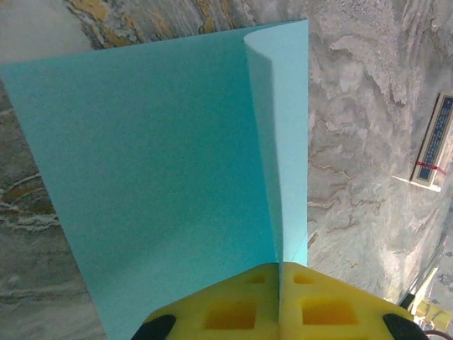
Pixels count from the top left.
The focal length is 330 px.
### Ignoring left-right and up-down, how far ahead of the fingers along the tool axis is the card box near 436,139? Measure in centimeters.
I'd say 21.0 centimeters.

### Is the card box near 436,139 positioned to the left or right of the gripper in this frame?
I'd say right.

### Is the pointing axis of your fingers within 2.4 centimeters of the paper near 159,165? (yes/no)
No

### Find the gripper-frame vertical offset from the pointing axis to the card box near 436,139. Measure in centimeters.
It's 4.3 centimeters down.

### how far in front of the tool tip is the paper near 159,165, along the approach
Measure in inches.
The paper near 159,165: 0.4 inches.

